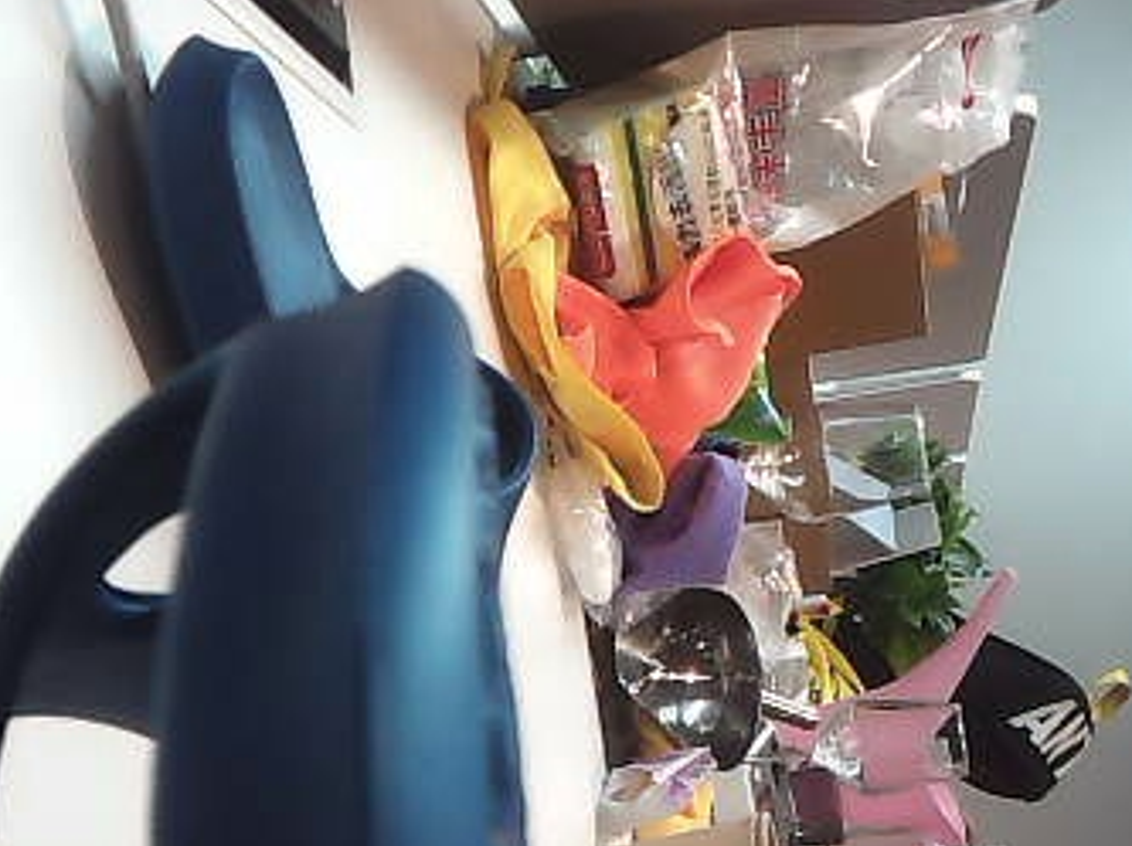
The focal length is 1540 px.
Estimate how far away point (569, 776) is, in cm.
85.8
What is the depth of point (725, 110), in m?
0.90
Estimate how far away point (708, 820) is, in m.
1.01
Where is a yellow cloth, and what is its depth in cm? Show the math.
Position in the image: (525, 205)
Edges: (481, 103), (617, 491)
Span in the image = sqrt((617 - 481)^2 + (491 - 103)^2) = 411 px
Actual span: about 22.8 cm
Distance from the camera = focal length * actual span / span in the image = 1540 * 22.8 / 411 = 85.4 cm
